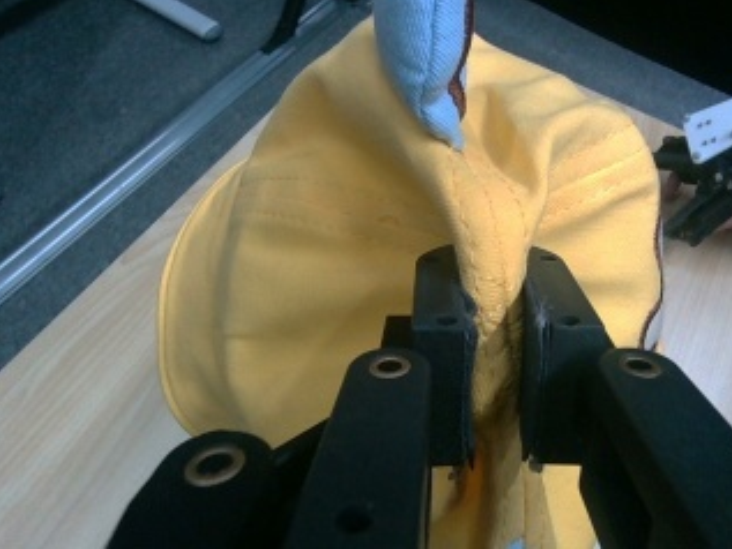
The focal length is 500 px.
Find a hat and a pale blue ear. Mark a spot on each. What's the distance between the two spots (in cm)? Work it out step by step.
Hat: pixel (354, 192), depth ~ 13.2 cm
Pale blue ear: pixel (423, 24), depth ~ 8.6 cm
Difference in the image plane ~ 2.9 cm
Depth difference = 13.2 - 8.6 = 4.6 cm
Straight-line distance = sqrt(difference in the image plane**2 + depth difference**2) = sqrt(2.9**2 + 4.6**2) = 5.4 cm
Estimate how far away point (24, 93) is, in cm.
136.2
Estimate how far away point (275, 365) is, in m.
0.145
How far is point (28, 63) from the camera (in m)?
1.413
